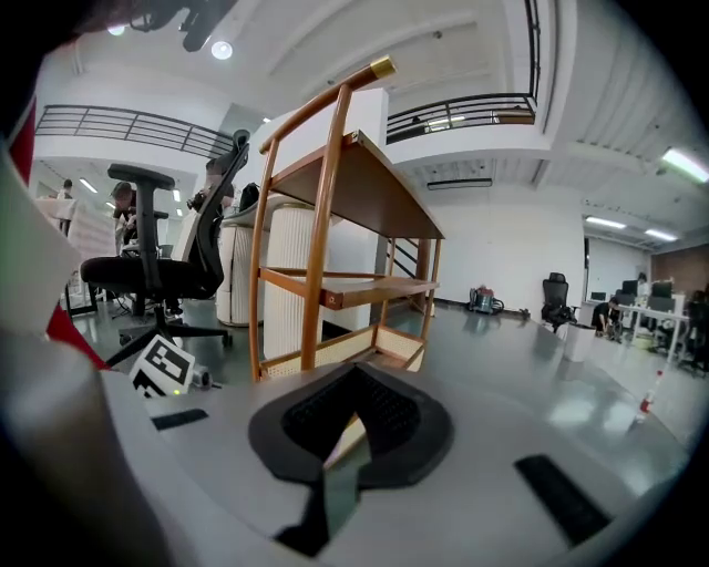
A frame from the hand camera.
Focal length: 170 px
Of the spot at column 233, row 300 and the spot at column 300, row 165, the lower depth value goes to the spot at column 300, row 165.
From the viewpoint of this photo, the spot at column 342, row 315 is 1.02 m away.
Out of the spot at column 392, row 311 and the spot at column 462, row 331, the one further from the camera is the spot at column 392, row 311.
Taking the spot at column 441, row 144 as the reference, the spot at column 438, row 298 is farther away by 1.28 m.
